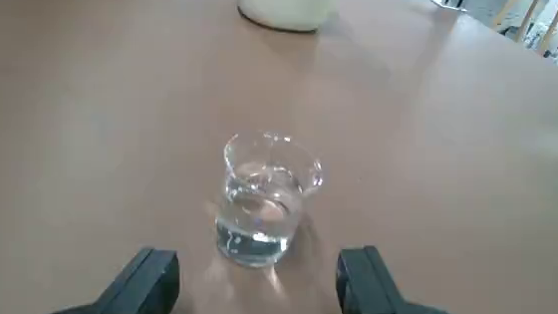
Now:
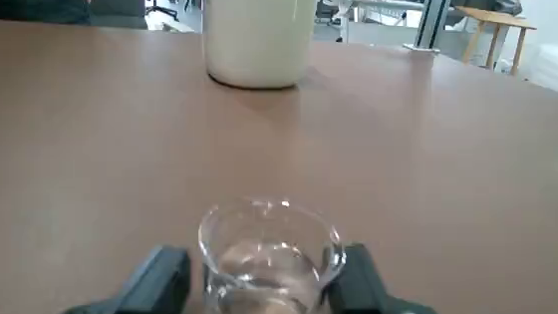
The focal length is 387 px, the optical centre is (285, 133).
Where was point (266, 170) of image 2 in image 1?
[278, 108]
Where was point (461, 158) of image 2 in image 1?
[449, 122]
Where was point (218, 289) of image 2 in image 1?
[232, 190]
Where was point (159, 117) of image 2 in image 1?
[192, 46]
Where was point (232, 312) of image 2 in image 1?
[240, 203]
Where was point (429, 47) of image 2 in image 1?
[457, 6]
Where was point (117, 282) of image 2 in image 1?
[157, 177]
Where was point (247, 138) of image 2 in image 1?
[266, 76]
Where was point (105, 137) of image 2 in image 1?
[146, 59]
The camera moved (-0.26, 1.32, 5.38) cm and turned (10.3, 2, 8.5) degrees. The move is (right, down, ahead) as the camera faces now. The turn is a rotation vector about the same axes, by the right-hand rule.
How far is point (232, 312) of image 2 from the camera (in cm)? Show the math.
Match in image 1: (240, 203)
Lens distortion: small
Without the rotation = (240, 203) rotated by (-10.3, -2, -8.5) degrees = (240, 286)
Shift in y = 286 - 312 = -26 px
Pixels from centre = 286 - 133 = 153 px
Depth = (focal length * move down - pixels from centre * move ahead) / shift = (387 * 1.32 - 153 * 5.38) / (-26) = (510.84 - 823.14) / (-26) = -312.3 / (-26) = 12.0 cm
